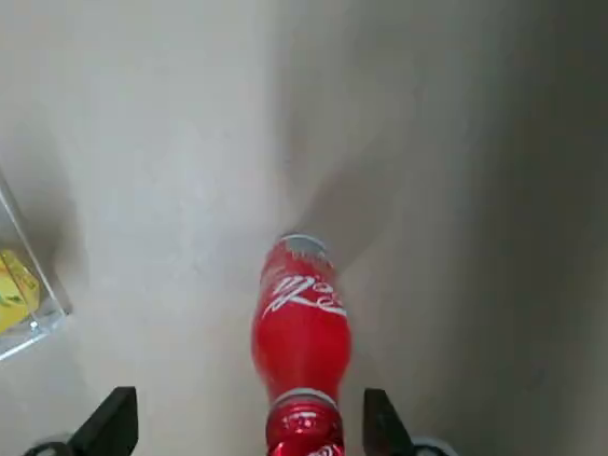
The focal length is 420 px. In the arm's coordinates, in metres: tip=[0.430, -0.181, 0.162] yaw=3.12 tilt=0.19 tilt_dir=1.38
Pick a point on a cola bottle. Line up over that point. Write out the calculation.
Cola bottle: at (299, 322)
Where the gripper would land: (262, 336)
Gap right in the picture ≈ 0.018 m
Gap up in the picture ≈ 0.008 m
Picture right, in the arm's axes = (cos(yaw), sin(yaw)) = (cos(3.12), sin(3.12)) = (-1.000, 0.022)
Picture up, in the arm's axes = (-sin(yaw), cos(yaw)) = (-0.022, -1.000)
Move = gap right × picture right + gap up × picture up = 0.018 × (-1.000, 0.022) + 0.008 × (-0.022, -1.000) = (-0.018, -0.008) m
Target = tip + move = (0.430, -0.181) + (-0.018, -0.008) = (0.412, -0.189) m
Length of the move = √((-0.018)² + (-0.008)²) = 0.01970 m
Lined up before the move (within 0.02 m)? 0.01970 < 0.02, so yes
